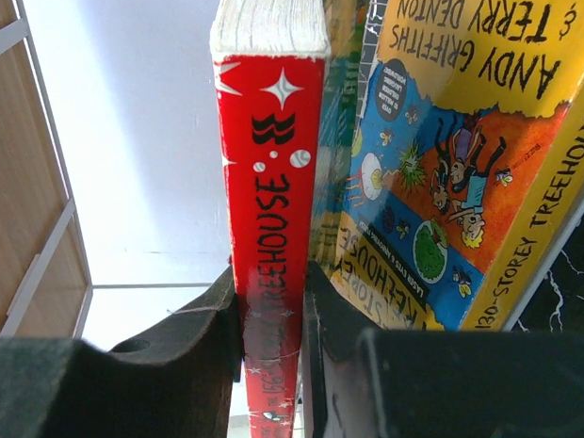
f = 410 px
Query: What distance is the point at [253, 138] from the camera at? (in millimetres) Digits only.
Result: 77
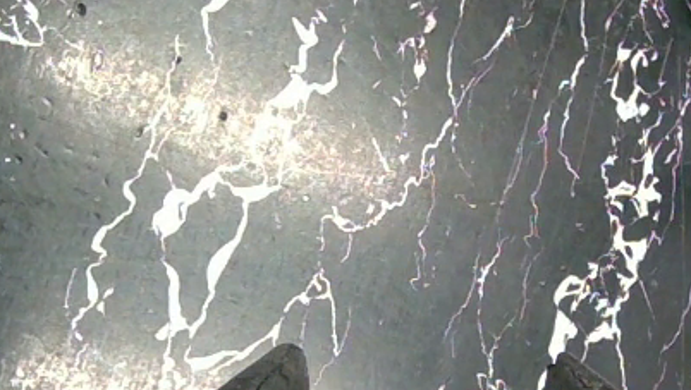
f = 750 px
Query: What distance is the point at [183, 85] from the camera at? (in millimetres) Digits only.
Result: 312
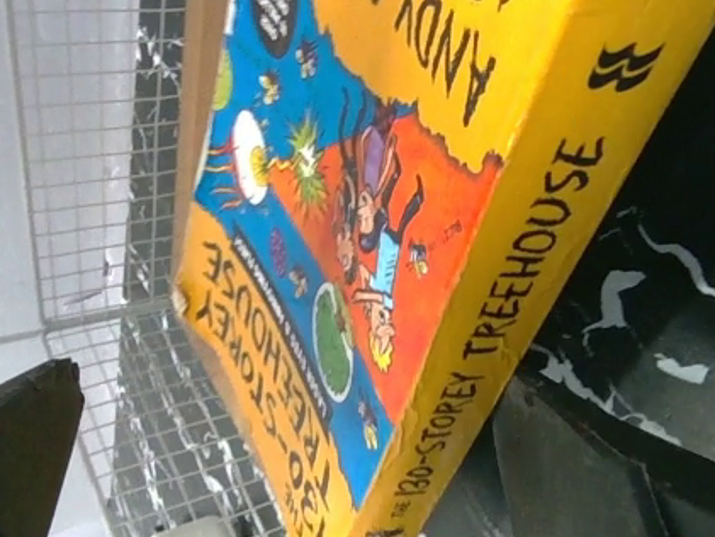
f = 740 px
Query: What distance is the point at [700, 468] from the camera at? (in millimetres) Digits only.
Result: 92
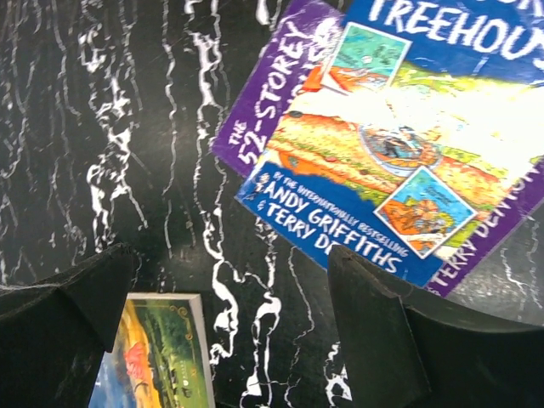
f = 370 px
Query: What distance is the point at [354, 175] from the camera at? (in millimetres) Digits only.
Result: 227
